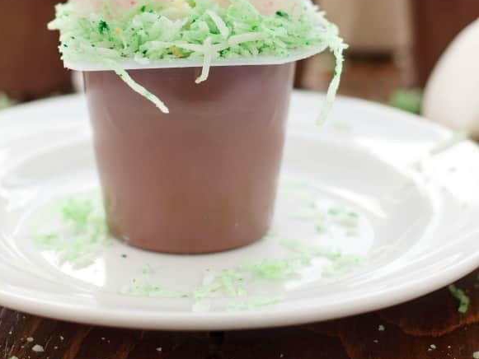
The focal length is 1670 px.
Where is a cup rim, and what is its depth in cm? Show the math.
Position in the image: (191, 62)
Endpoints: (65, 67), (325, 49)
Span in pixels = sqrt((325 - 65)^2 + (67 - 49)^2) = 261 px
Physical span: about 6.7 cm
Depth = focal length * physical span / span in pixels = 1670 * 6.7 / 261 = 42.9 cm
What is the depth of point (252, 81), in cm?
45.1
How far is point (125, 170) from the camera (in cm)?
45.8
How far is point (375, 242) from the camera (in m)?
0.465
